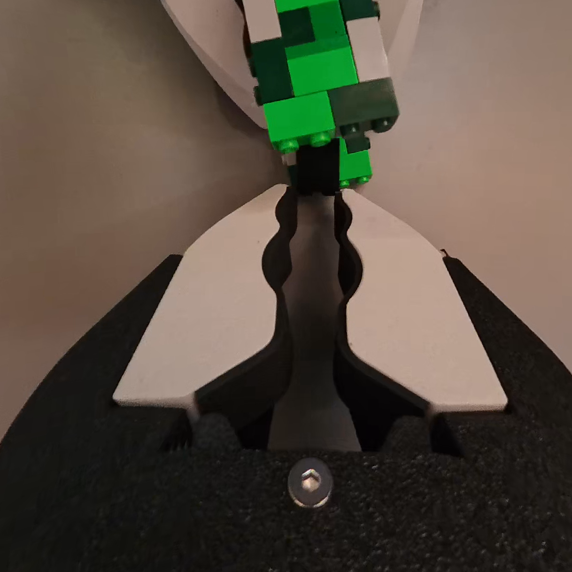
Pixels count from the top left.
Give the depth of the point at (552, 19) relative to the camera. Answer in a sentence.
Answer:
The depth of the point at (552, 19) is 5.7 inches.
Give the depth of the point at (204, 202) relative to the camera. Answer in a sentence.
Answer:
The depth of the point at (204, 202) is 5.9 inches.
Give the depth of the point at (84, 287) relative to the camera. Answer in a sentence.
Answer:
The depth of the point at (84, 287) is 6.0 inches.
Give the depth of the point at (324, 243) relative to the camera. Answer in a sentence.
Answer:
The depth of the point at (324, 243) is 5.9 inches.
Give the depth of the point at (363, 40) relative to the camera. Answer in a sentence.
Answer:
The depth of the point at (363, 40) is 3.2 inches.
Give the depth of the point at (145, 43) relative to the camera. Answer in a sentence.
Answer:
The depth of the point at (145, 43) is 5.8 inches.
